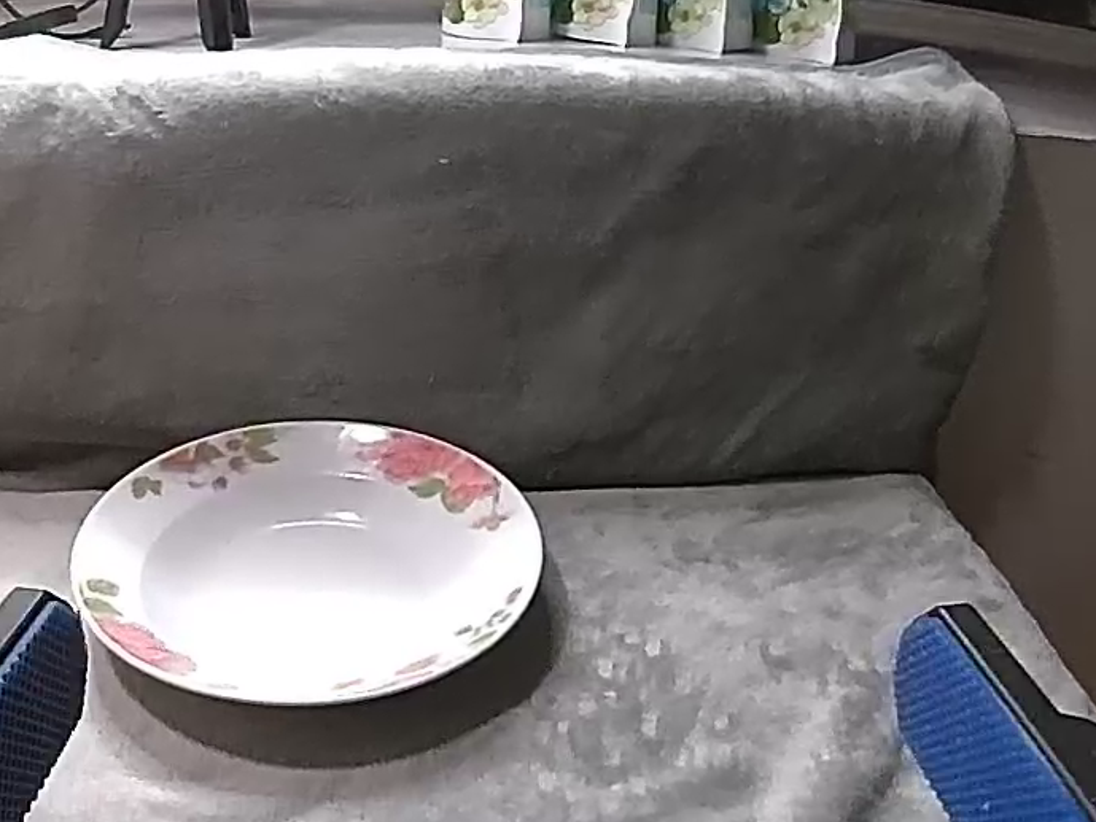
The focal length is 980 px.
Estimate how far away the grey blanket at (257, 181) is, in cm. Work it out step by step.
Real span ≈ 16.5 cm
Edge pixels: (252, 420), (260, 45)
Span in pixels = sqrt((260 - 252)^2 + (420 - 45)^2) = 375 px
Depth = focal length * real span / span in pixels = 980 * 16.5 / 375 = 43.1 cm
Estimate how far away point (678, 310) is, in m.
0.43
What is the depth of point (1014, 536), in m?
0.51
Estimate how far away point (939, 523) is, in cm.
41.8
